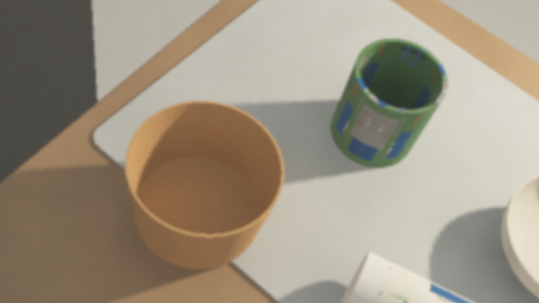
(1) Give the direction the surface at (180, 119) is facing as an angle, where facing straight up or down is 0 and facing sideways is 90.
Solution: 85 deg
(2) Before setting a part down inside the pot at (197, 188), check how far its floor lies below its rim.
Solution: 6.1cm
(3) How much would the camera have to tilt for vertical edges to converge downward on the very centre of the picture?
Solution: 34 deg
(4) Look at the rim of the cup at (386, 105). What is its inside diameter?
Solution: 6.2cm
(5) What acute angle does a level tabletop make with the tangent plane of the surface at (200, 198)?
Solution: 0 deg
